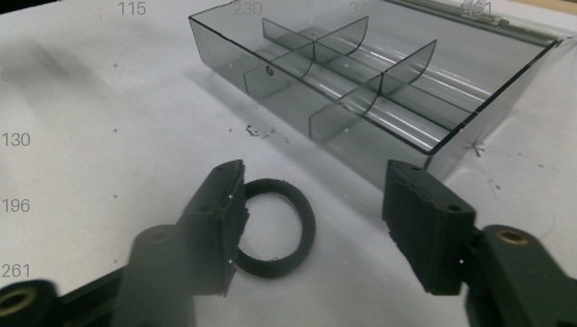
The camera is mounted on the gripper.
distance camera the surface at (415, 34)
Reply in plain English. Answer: Depth: 21.0 cm.
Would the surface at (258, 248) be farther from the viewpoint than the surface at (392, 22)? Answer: nope
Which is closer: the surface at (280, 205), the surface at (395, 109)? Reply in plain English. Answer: The closer one is the surface at (280, 205).
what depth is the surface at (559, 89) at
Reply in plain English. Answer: The surface at (559, 89) sits about 19.6 cm away.
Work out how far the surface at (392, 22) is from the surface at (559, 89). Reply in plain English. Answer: About 12.0 cm, straight-line.
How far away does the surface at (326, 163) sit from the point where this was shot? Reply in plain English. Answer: It's 16.2 cm away.
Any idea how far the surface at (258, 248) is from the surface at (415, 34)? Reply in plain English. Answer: The distance is about 18.4 cm.
